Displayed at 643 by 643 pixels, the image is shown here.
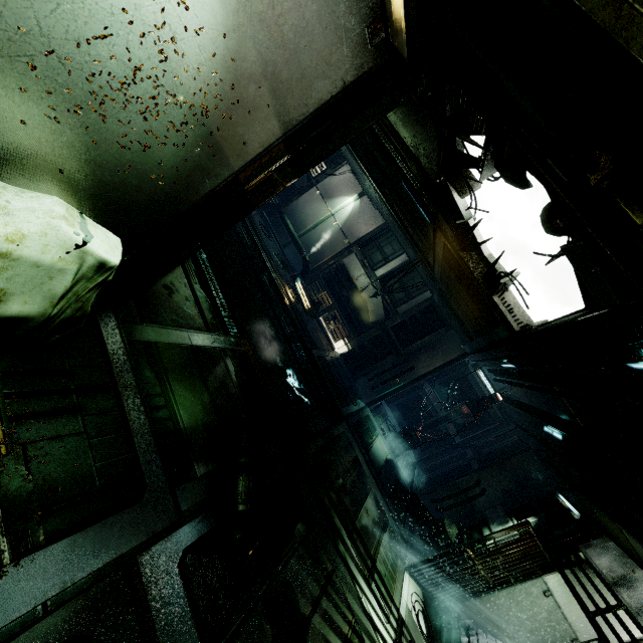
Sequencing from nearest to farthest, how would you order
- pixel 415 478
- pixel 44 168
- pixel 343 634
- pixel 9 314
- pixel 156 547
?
pixel 9 314
pixel 44 168
pixel 156 547
pixel 343 634
pixel 415 478

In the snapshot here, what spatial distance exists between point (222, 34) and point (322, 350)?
9.76m

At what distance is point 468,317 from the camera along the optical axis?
25.6ft

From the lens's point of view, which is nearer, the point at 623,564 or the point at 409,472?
the point at 623,564

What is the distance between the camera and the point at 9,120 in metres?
1.65

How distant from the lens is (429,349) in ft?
40.1

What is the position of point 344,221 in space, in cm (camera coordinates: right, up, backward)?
(98, 434, -1397)

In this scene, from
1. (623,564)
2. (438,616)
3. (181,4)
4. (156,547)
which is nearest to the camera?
(181,4)

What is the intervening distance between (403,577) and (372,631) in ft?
8.17

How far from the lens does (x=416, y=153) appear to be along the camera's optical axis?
480cm

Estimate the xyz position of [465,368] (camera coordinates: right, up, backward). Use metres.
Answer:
(6.73, -2.18, -15.01)

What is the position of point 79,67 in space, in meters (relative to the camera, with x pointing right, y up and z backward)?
(-1.20, 1.26, -1.59)

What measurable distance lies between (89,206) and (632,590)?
9.77 m

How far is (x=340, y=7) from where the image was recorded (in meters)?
1.88

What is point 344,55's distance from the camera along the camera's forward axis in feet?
7.05

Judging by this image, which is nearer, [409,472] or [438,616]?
[438,616]

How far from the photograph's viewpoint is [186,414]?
4.05m

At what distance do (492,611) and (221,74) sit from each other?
11286 millimetres

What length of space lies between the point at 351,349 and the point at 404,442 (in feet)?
14.2

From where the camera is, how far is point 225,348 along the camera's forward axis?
18.7ft

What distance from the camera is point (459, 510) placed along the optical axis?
11.2m

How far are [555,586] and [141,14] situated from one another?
11.4m

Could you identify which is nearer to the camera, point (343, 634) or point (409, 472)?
point (343, 634)
